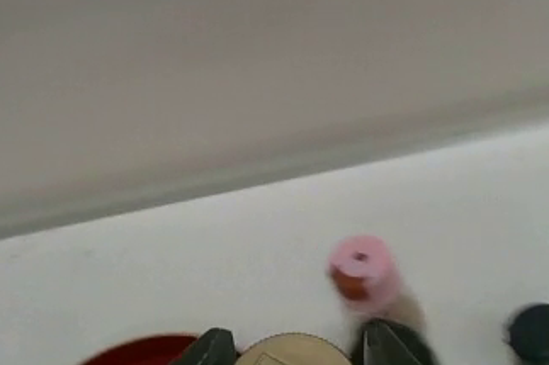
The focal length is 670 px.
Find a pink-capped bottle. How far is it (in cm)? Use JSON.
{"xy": [364, 274], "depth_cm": 46.4}
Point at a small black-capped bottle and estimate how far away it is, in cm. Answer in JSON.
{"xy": [539, 330], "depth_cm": 40.3}
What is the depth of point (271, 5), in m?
0.564
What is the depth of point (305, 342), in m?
0.126
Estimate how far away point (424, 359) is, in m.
0.410
